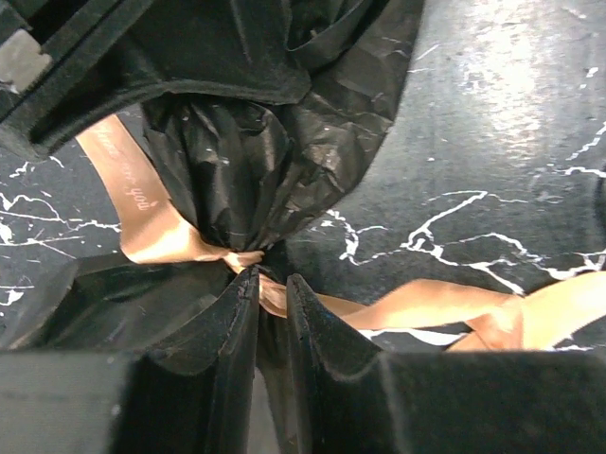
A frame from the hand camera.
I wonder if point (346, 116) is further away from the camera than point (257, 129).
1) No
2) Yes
2)
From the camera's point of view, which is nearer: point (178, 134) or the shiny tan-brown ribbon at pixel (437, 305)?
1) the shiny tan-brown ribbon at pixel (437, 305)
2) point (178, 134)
2)
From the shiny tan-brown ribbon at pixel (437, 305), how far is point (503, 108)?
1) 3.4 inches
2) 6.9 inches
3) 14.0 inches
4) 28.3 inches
1)
